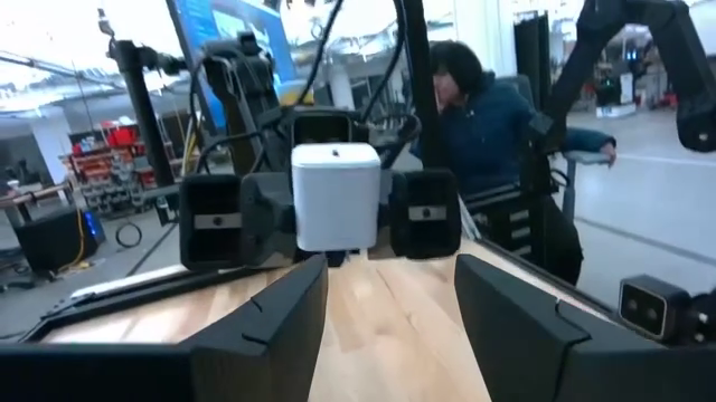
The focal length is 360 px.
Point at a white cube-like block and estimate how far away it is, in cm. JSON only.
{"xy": [333, 168], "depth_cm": 14.8}
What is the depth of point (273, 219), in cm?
17.3
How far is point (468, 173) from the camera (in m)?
1.38
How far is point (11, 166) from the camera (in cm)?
402.9
